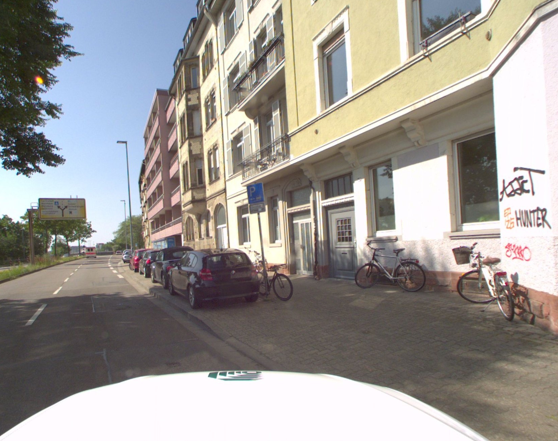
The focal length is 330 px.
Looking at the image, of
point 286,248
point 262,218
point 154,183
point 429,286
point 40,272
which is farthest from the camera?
point 154,183

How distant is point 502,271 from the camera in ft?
17.9

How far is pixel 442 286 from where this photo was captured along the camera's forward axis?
316 inches

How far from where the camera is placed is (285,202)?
13657mm

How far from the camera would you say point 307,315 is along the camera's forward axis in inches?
258

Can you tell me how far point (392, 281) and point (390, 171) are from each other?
3110 mm

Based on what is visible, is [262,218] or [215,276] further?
[262,218]

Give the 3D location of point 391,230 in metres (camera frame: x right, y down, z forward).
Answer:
(2.98, 0.31, 9.56)

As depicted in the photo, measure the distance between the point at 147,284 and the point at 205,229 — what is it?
9610mm

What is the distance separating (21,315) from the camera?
7297 mm

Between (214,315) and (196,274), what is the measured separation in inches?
52.3

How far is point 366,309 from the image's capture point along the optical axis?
663cm

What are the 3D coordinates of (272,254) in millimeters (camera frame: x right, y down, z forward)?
(-354, 1472, 14422)

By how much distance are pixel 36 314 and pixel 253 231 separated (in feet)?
32.7

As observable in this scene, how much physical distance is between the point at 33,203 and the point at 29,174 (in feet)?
87.8

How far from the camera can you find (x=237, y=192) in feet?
56.4

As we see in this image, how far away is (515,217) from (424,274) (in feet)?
9.02

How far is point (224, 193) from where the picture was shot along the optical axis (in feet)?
61.7

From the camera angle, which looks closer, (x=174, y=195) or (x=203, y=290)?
(x=203, y=290)

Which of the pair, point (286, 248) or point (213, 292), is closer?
point (213, 292)

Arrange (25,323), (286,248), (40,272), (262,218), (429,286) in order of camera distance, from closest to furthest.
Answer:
1. (25,323)
2. (429,286)
3. (286,248)
4. (262,218)
5. (40,272)

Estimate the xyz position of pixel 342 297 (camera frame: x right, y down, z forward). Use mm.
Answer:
(1482, 1840, 8081)

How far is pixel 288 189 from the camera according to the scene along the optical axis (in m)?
13.4
